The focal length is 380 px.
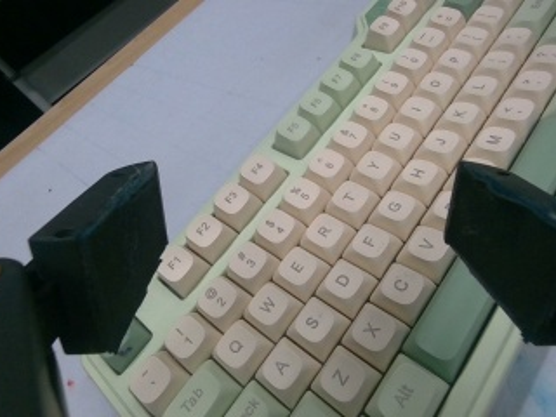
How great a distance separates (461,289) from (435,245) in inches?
0.70

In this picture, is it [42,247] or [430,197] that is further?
[430,197]

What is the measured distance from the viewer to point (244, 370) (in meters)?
0.136

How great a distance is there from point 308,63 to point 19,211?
9.90 inches

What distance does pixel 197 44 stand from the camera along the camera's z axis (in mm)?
361

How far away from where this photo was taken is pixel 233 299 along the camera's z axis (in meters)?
0.149

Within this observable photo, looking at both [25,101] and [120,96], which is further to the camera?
[25,101]

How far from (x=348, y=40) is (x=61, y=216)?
26.0cm

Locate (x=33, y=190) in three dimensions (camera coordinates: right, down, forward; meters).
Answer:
(-0.198, -0.015, 0.310)

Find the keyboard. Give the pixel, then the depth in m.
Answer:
(442, 96), 0.177 m

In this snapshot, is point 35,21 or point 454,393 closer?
point 454,393

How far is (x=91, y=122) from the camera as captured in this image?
34.2 centimetres

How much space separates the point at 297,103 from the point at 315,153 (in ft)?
0.111

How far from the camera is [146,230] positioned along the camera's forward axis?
0.308 feet

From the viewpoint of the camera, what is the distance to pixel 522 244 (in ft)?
0.252

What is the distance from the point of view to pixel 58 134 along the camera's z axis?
1.147 feet

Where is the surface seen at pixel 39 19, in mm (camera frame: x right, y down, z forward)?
(-845, -668, 1348)

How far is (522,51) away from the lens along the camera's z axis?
0.178 m
